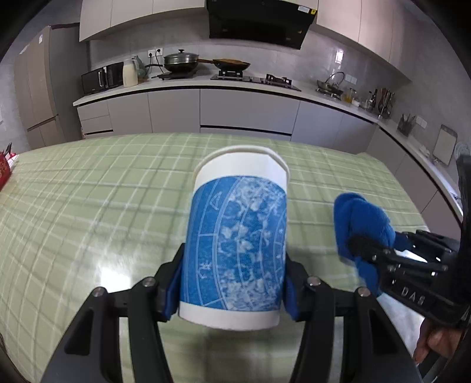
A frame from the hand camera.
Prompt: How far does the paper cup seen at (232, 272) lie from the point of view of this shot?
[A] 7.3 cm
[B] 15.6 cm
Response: [A]

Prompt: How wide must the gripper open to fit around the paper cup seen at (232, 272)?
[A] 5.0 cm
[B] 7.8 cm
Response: [A]

